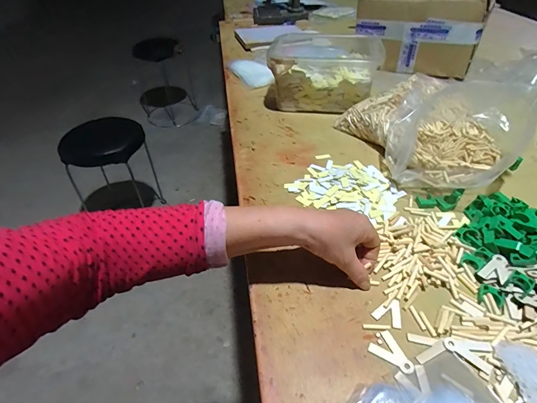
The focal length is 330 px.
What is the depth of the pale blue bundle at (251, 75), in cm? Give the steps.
Edge pixels: (228, 66), (274, 81)
Real size ≈ 12.8 cm
Size in the image = √((274 - 228)² + (81 - 66)²) = 48 px
Distance = focal length × real size / size in the image = 330 × 12.8 / 48 = 88.0 cm
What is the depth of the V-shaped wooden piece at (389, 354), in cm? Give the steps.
Edge pixels: (369, 344), (413, 371)
Real size ≈ 5.4 cm
Size in the image = √((413 - 369)² + (371 - 344)²) = 52 px
Distance = focal length × real size / size in the image = 330 × 5.4 / 52 = 34.3 cm
